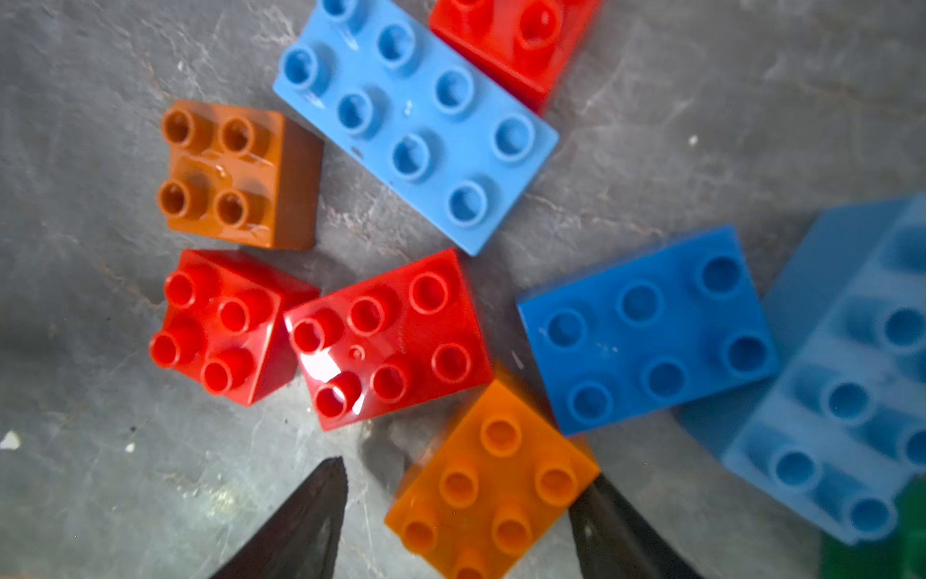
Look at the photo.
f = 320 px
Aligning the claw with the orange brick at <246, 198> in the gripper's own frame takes 2 inches left and 3 inches up.
